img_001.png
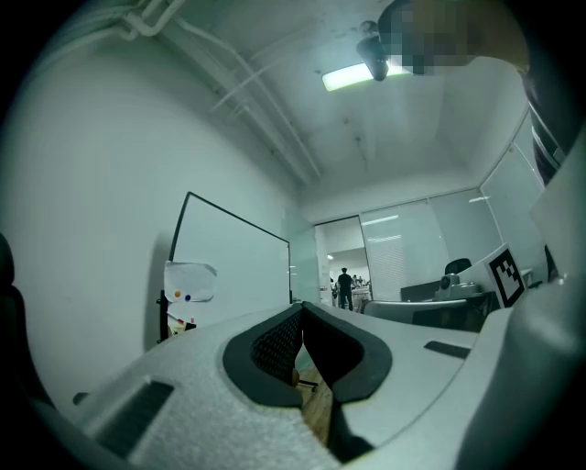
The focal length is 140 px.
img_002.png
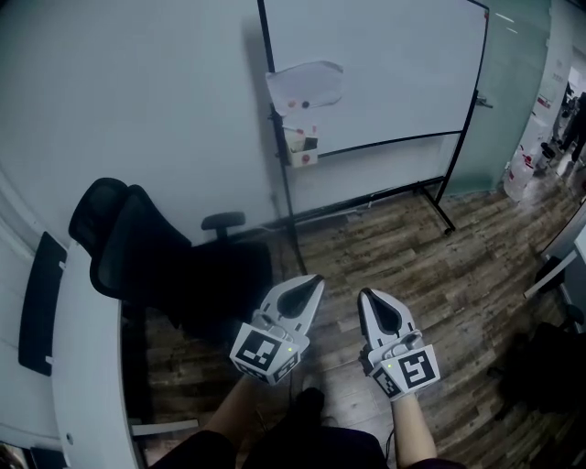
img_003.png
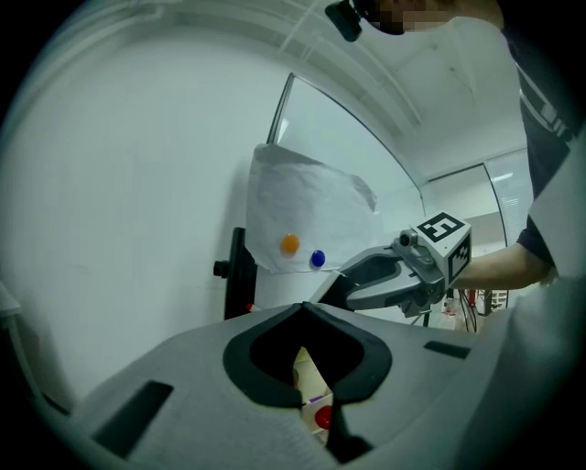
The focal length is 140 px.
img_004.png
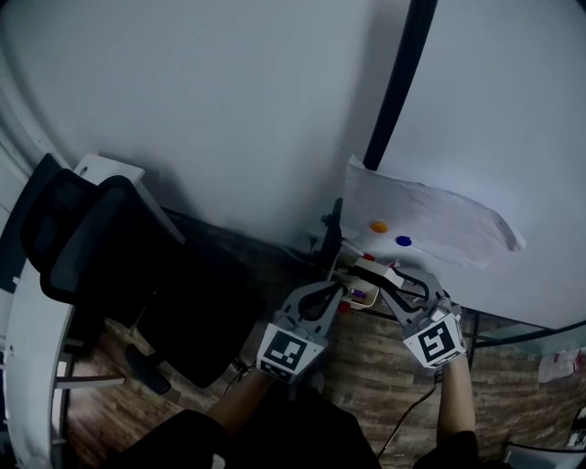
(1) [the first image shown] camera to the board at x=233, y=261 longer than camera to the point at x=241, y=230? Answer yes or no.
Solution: no
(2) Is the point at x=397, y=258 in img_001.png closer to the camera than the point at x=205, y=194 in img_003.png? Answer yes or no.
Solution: no
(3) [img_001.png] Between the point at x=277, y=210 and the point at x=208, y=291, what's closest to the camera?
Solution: the point at x=208, y=291
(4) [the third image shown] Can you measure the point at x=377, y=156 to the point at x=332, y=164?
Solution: ~35.9 centimeters
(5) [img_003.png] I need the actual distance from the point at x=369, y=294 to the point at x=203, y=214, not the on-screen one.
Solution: ~23.6 centimeters
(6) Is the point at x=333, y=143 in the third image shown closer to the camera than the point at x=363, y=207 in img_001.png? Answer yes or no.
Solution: yes
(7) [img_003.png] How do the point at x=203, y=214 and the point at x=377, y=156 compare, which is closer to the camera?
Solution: the point at x=203, y=214
